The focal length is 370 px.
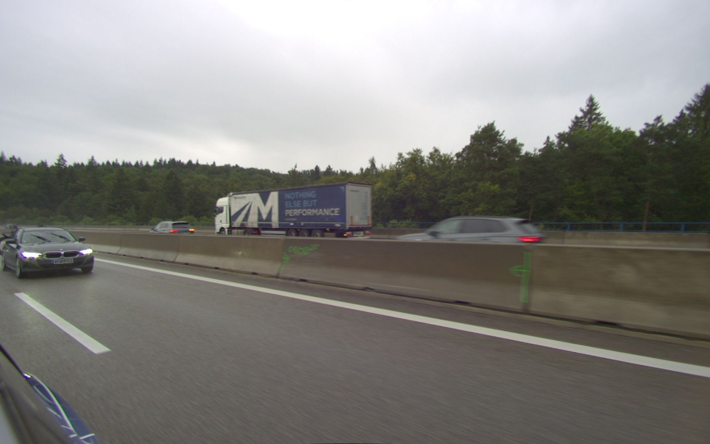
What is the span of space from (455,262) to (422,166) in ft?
121

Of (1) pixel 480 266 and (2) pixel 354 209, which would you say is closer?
(1) pixel 480 266

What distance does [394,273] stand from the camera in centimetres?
718

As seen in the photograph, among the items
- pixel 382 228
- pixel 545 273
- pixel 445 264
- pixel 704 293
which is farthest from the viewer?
pixel 382 228

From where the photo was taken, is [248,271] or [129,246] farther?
[129,246]

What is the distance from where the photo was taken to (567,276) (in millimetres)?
5222

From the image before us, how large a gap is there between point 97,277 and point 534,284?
1176 cm

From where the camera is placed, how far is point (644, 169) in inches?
1477

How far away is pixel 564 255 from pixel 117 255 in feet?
60.1

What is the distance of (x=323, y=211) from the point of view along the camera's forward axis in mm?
25003

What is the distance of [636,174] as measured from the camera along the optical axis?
37.9 metres

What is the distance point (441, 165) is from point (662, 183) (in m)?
21.9

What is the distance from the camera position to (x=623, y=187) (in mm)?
35201

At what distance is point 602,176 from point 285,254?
1504 inches

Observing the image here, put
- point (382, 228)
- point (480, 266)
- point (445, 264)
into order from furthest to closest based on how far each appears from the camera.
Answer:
point (382, 228), point (445, 264), point (480, 266)

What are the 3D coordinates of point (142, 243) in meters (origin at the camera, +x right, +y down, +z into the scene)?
(-8.81, 0.93, 15.69)

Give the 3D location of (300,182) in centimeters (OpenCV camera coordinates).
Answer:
(-843, -641, 6299)

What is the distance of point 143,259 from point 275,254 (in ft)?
27.9

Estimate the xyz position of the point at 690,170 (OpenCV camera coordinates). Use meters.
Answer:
(31.25, -4.44, 33.75)

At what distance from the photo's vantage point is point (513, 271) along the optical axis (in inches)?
226

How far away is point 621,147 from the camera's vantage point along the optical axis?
42.5m

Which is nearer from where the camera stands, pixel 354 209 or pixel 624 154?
pixel 354 209

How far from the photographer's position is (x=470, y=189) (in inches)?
1627
